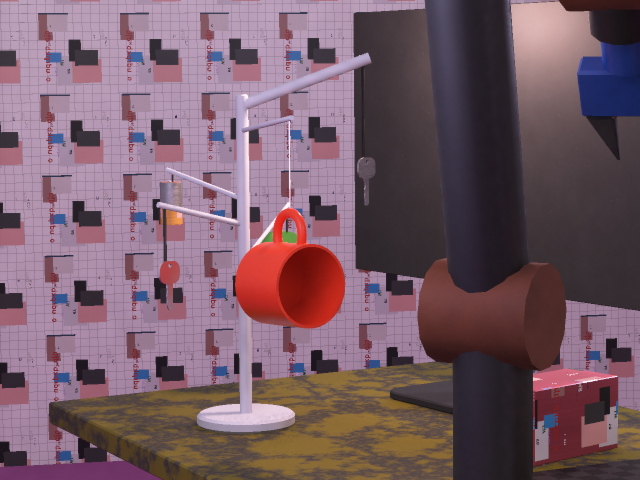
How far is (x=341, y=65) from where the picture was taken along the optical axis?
192.8cm

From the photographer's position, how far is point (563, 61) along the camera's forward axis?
1.939 m

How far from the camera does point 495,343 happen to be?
1.413 m

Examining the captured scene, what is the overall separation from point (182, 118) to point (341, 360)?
88.2 cm

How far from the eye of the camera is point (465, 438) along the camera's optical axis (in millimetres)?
1444

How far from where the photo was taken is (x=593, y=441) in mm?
1802

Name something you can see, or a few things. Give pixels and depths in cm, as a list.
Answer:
- battery [171, 197]: 199.7 cm

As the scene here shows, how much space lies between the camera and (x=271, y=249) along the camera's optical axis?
1.778 meters

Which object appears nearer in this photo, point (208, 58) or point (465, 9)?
point (465, 9)

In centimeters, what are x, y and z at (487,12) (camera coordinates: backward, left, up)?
(-136.1, -13.3, 18.1)

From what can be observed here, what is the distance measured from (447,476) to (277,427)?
0.931ft

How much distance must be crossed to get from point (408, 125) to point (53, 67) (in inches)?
116.28

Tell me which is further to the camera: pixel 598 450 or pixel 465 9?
pixel 598 450

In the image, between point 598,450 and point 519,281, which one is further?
point 598,450

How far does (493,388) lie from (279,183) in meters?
3.724

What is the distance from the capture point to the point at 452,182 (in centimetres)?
140.6

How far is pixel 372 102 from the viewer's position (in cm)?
224.1

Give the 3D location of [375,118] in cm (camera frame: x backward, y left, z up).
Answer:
(-223.8, -7.3, 15.9)
